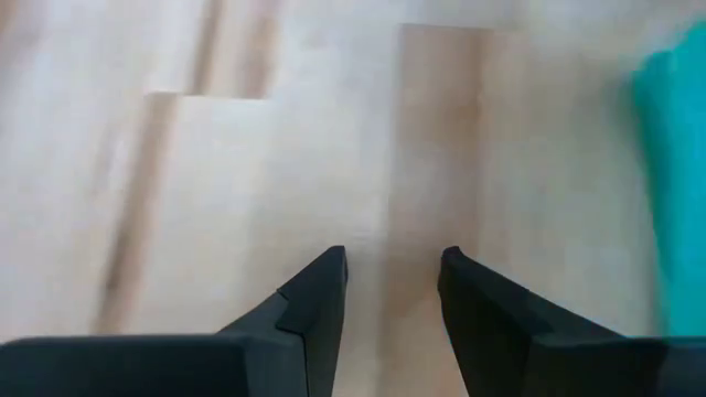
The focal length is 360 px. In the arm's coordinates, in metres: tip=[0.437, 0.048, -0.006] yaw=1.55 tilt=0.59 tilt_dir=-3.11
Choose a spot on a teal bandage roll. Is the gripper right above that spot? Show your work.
Teal bandage roll: at (670, 81)
Where the gripper would land: (394, 260)
Gap right in the image ≈ 0.095 m
Gap up in the image ≈ 0.060 m
Image right, in the arm's axes = (cos(yaw), sin(yaw)) = (cos(1.55), sin(1.55)) = (0.021, 1.000)
Image up, in the arm's axes = (-sin(yaw), cos(yaw)) = (-1.000, 0.021)
Move = gap right × image right + gap up × image up = 0.095 × (0.021, 1.000) + 0.060 × (-1.000, 0.021) = (-0.058, 0.096) m
Goal = tip + move = (0.437, 0.048) + (-0.058, 0.096) = (0.379, 0.144) m
Distance to move = √((-0.058)² + 0.096²) = 0.112 m
Lined up (within 0.02 m)? 0.112 ≥ 0.02, so no
